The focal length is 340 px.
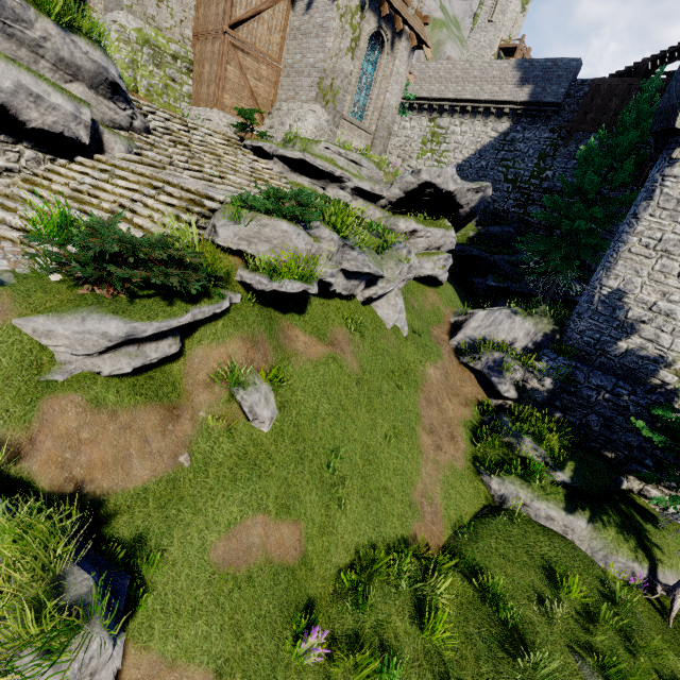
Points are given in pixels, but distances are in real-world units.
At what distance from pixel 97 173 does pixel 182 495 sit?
324 inches

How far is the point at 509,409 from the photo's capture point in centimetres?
1320

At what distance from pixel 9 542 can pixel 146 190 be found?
7.63 m

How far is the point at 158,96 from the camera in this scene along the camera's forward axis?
51.6 ft

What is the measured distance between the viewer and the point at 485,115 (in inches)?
1027

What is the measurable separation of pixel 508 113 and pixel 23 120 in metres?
28.5

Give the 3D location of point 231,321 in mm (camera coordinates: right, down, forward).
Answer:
(-2315, -395, 7227)

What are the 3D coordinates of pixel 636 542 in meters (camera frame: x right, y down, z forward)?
(8.52, 5.80, 9.75)

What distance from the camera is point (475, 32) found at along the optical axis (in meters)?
46.7

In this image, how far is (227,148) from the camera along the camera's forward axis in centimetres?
1403

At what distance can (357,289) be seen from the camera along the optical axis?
36.1 feet

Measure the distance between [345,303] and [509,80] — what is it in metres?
24.8

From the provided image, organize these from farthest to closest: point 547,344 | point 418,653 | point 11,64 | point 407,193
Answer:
point 407,193 > point 547,344 > point 11,64 > point 418,653

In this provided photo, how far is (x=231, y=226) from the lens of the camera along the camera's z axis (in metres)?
7.72

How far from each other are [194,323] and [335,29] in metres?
15.6

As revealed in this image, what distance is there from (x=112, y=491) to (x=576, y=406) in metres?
14.0

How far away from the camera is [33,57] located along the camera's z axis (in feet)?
26.9

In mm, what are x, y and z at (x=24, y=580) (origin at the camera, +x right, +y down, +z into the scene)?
(-3212, 2454, 3467)

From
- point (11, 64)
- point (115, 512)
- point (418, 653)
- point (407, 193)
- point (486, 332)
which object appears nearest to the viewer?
point (115, 512)

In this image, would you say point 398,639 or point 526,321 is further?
point 526,321

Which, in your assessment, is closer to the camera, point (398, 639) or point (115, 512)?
point (115, 512)

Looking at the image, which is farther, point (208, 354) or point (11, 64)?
point (11, 64)

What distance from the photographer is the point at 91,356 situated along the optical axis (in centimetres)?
542
